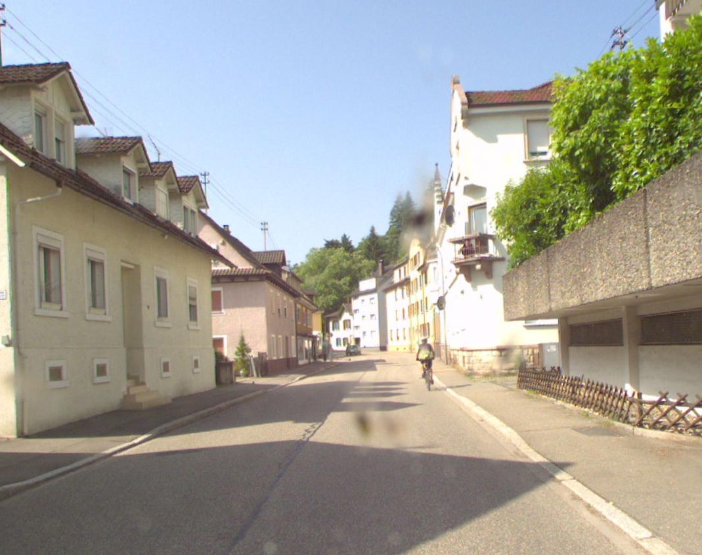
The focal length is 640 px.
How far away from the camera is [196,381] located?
75.2 feet

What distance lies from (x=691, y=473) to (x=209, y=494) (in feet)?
17.2

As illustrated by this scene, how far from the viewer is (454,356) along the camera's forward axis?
3611 centimetres

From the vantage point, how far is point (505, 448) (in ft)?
29.1

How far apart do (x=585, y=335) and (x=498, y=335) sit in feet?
30.2

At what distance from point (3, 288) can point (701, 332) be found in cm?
1269

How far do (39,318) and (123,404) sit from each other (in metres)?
4.07

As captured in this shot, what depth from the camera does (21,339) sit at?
12.5 m

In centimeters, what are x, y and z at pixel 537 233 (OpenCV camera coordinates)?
(405, -90, 1371)

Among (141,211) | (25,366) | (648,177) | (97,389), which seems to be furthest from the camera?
(141,211)

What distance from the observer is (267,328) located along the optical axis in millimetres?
36139

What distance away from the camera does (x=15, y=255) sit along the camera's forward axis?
1269 cm

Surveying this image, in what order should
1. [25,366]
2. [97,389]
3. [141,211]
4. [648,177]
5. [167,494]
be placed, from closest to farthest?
[167,494] < [648,177] < [25,366] < [97,389] < [141,211]

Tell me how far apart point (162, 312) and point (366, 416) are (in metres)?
9.66

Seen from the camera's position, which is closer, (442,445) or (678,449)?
(678,449)

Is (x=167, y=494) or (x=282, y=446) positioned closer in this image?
(x=167, y=494)

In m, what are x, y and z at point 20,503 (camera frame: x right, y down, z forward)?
(-3.85, 2.63, 7.43)

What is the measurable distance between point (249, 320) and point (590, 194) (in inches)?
1075

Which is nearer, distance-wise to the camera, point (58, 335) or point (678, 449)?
point (678, 449)

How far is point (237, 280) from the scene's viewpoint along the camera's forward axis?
36.4 m

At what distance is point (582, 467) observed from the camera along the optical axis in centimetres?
711

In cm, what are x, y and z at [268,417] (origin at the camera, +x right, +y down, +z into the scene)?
(-189, 329, 1486)

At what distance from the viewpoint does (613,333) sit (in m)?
14.4
